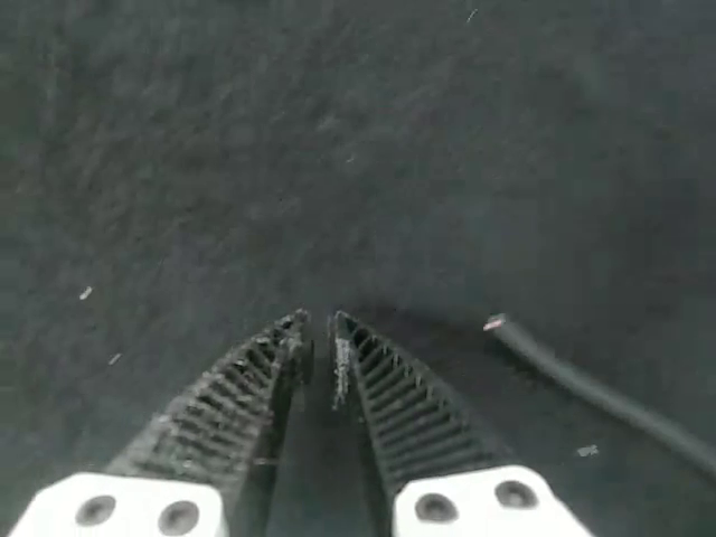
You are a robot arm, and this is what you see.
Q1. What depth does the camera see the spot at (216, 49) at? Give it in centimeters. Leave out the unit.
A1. 14.6

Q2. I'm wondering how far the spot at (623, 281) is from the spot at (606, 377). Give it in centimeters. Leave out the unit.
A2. 2.8

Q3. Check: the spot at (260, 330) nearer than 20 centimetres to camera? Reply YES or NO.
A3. YES

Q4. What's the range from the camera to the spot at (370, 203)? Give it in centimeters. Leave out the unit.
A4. 14.4

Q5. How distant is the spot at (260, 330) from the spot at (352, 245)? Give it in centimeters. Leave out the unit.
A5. 3.4

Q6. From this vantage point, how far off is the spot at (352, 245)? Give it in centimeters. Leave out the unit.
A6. 14.2

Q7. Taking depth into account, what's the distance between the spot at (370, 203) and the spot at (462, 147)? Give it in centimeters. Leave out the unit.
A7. 3.2

